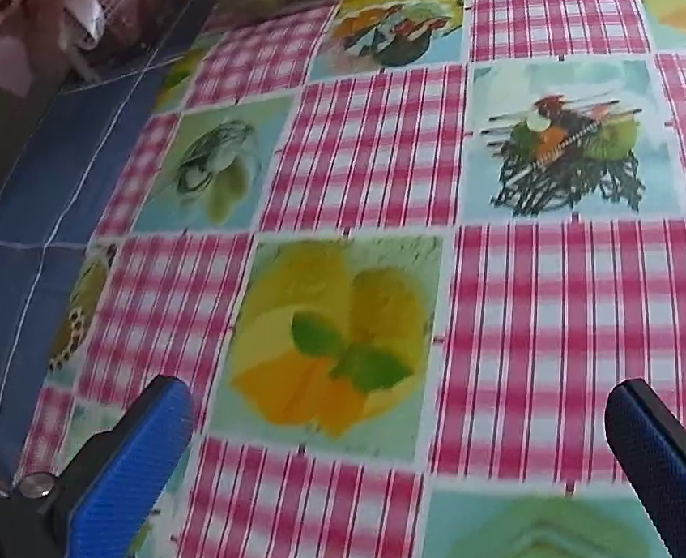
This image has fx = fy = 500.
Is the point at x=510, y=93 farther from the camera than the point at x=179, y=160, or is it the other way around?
point at x=179, y=160
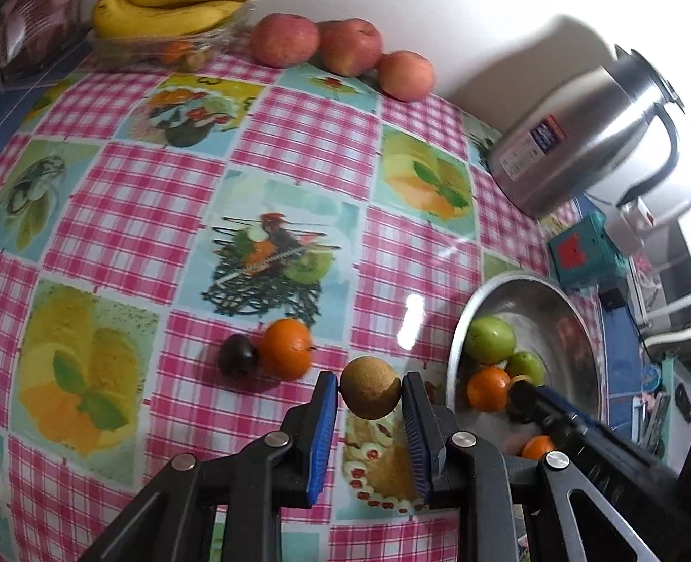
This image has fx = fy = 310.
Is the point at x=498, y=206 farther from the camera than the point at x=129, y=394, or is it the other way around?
point at x=498, y=206
